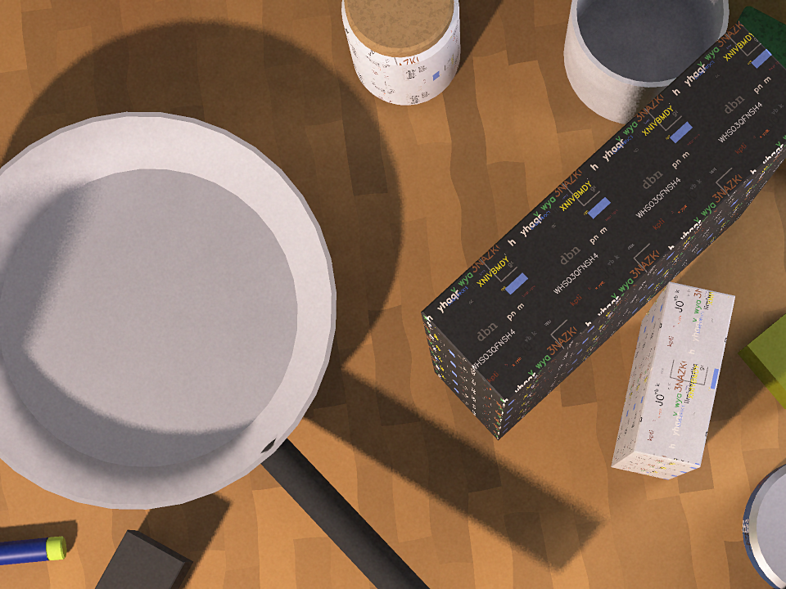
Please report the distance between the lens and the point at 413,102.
46.9 inches.

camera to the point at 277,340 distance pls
46.6 inches.

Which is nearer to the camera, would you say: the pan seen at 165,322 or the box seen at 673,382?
The box.

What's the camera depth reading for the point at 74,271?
47.0 inches.

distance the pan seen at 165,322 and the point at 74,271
2.6 inches.

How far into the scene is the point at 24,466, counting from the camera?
44.9 inches.

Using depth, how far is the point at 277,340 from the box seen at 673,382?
11.1 inches.

